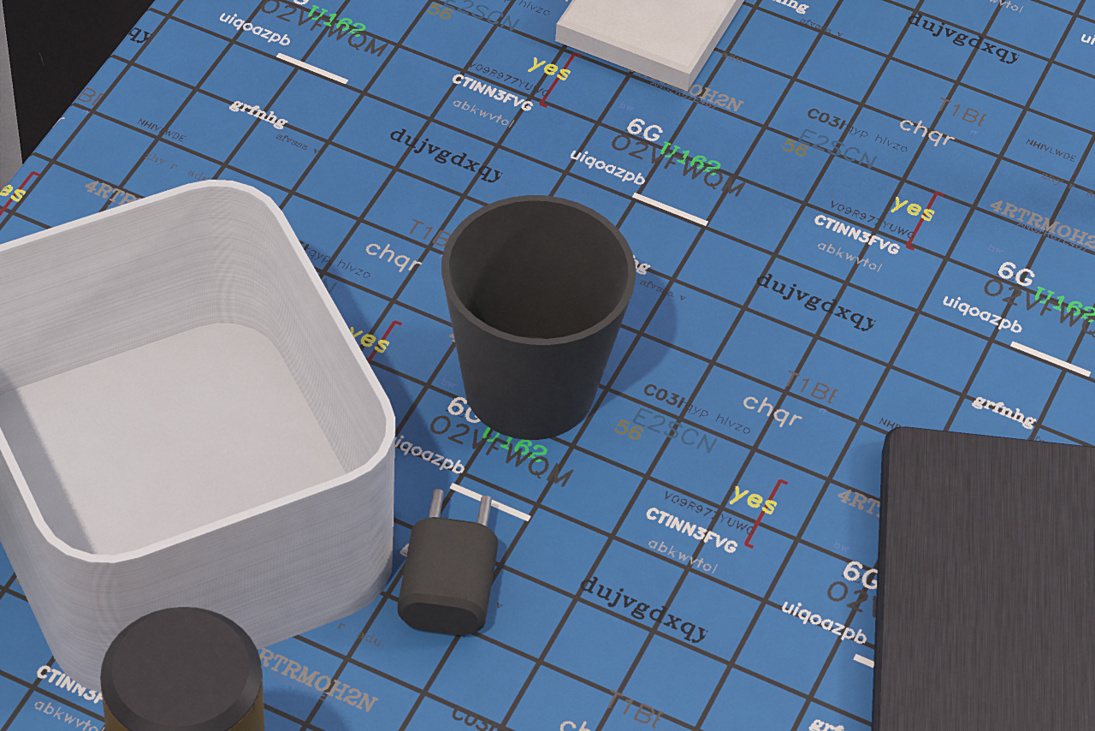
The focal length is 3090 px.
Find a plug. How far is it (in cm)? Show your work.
Pixel: (448, 572)
Edges: (407, 555), (494, 569)
Span in the image = √((494 − 407)² + (569 − 555)²) = 88 px
Actual span ≈ 3.4 cm
Distance = focal length × actual span / span in the image = 3090 × 3.4 / 88 = 119.4 cm
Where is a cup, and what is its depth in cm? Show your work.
Pixel: (535, 295)
Edges: (483, 422), (564, 199)
Span in the image = √((564 − 483)² + (422 − 199)²) = 237 px
Actual span ≈ 9.7 cm
Distance = focal length × actual span / span in the image = 3090 × 9.7 / 237 = 126.5 cm
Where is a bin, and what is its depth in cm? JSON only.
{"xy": [186, 426], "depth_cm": 123.8}
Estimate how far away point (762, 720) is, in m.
1.17
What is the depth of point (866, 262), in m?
1.31
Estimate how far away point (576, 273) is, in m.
1.24
